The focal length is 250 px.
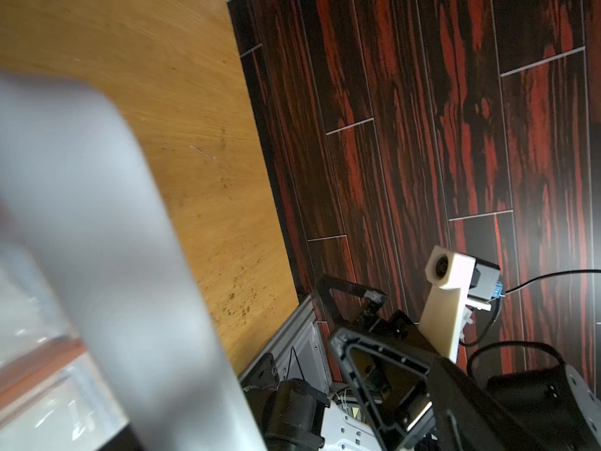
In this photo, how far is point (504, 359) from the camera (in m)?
0.52

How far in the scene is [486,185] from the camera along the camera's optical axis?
0.45m

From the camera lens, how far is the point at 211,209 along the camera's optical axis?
0.45 meters

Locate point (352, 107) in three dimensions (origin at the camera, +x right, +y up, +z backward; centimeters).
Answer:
(11.3, 23.4, -53.4)

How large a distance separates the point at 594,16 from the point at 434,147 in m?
0.27

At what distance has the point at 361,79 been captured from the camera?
0.52 meters

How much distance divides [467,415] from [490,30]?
56.5 cm

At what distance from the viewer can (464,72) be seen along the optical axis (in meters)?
0.44

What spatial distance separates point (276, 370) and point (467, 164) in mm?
540

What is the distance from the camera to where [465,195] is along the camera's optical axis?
0.47m

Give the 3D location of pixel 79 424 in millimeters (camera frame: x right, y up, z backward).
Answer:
(-150, -127, -181)

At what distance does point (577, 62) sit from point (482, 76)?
0.13 m

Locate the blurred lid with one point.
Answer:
(83,234)

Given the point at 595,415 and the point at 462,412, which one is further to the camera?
the point at 595,415

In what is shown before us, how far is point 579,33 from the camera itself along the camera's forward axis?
362 mm

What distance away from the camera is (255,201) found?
0.56 m

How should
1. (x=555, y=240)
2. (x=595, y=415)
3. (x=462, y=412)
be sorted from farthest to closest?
(x=555, y=240), (x=595, y=415), (x=462, y=412)

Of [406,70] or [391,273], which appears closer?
[406,70]
